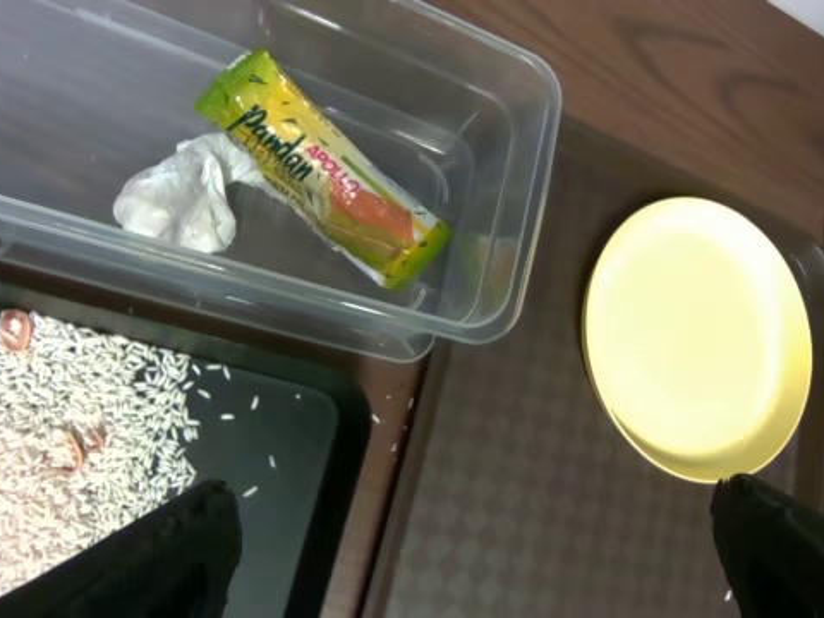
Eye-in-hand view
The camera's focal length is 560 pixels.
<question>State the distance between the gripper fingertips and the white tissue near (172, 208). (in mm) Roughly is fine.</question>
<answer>~216 millimetres.</answer>
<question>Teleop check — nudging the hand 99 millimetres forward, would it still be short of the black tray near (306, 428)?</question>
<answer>Yes.</answer>
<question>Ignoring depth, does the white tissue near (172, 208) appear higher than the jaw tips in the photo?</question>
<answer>Yes.</answer>
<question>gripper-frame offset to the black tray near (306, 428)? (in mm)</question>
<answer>Left 86 millimetres; down 109 millimetres; forward 160 millimetres.</answer>
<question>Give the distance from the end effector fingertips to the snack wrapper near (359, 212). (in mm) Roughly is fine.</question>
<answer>~227 millimetres.</answer>
